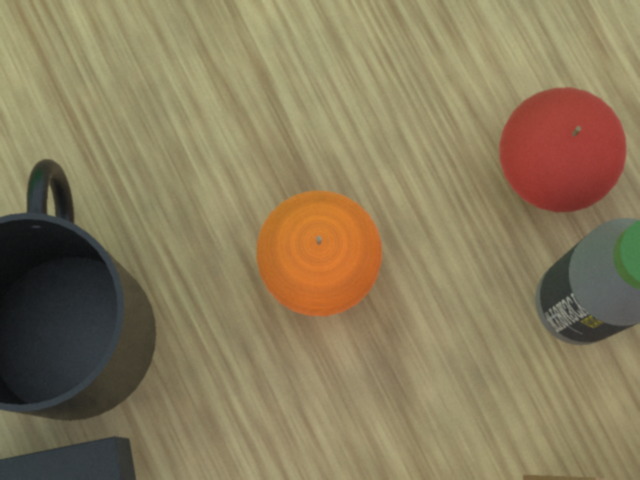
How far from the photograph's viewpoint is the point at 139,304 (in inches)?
23.26

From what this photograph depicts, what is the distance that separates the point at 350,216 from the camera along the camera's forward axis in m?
0.599

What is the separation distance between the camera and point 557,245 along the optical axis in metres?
0.652

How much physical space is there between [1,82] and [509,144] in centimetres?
28.7

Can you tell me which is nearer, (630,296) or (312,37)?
(630,296)

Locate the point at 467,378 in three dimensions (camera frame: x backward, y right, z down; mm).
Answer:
(-638, 80, 75)

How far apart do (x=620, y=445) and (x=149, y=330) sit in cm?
25.7

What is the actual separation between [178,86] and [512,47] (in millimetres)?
191

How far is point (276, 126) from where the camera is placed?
2.181 feet

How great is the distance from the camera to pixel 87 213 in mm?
656

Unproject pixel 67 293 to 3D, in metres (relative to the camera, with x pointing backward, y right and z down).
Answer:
(-0.643, -0.137, 0.029)

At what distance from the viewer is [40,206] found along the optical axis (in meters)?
0.563

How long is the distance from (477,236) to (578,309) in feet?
0.341

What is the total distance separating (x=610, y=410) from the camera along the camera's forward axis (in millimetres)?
635

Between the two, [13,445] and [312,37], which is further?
[312,37]

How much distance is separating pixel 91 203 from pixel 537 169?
244mm

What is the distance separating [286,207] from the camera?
605 mm

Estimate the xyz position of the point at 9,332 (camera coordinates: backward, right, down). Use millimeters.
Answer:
(-639, -168, 50)

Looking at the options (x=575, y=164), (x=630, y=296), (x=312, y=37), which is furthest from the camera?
(x=312, y=37)

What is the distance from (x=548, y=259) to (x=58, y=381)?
274 millimetres

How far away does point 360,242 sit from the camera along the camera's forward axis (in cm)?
59.6

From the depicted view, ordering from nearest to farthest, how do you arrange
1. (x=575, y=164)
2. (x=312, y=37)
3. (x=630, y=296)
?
(x=630, y=296), (x=575, y=164), (x=312, y=37)

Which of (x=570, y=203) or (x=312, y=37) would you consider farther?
(x=312, y=37)
